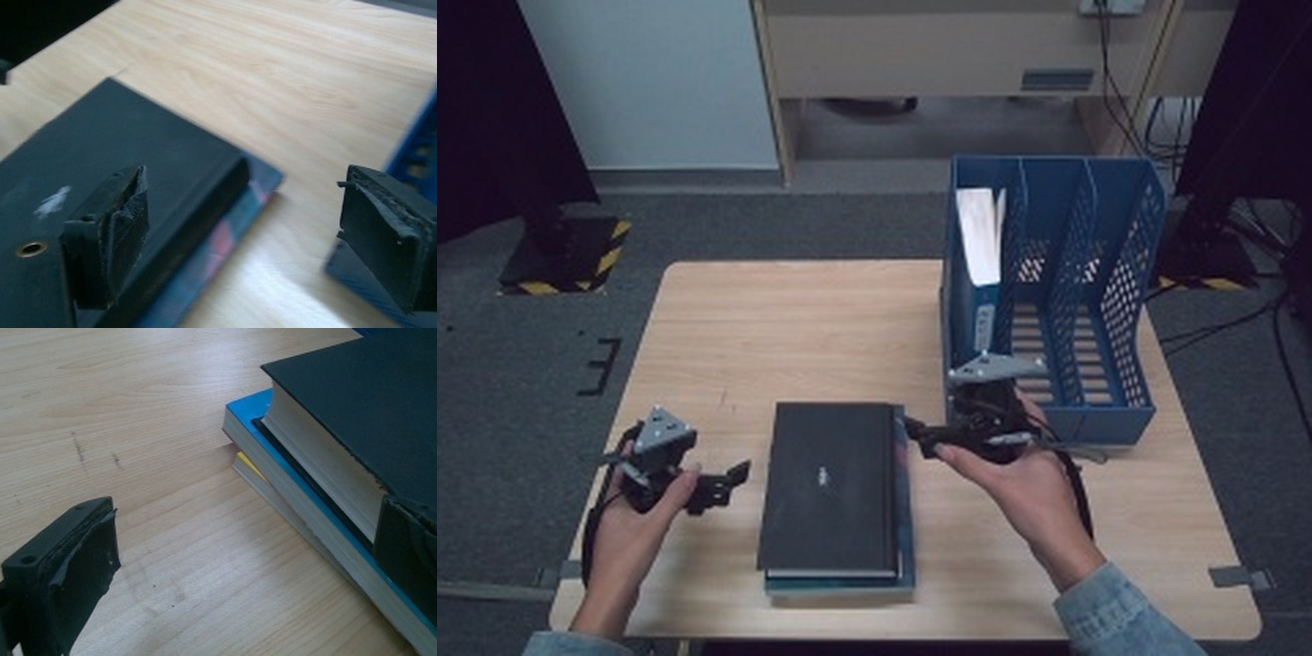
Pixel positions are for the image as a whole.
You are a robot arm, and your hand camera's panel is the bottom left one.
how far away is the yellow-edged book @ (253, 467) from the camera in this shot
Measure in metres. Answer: Approx. 0.189 metres
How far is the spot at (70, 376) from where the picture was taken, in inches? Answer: Approx. 9.6 inches
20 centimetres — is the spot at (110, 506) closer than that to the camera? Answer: Yes
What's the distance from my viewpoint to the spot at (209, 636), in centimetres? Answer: Approx. 14.7 centimetres
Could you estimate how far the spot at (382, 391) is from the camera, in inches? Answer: Approx. 5.9 inches
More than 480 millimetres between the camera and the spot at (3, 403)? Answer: No
